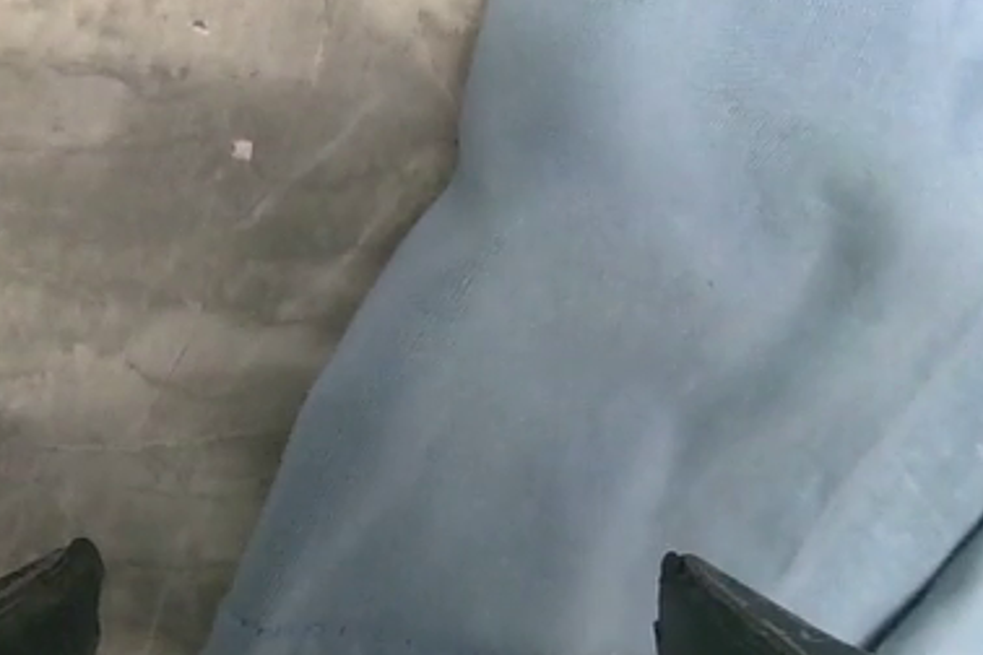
Question: Say whether the arm needs to shift left or right to align with the cloth at x=812, y=279.
Answer: right

Question: How far past the fingertips, in the pointing direction, is the cloth at x=812, y=279, in cm? No need to be exact. Just the number.
Answer: 5

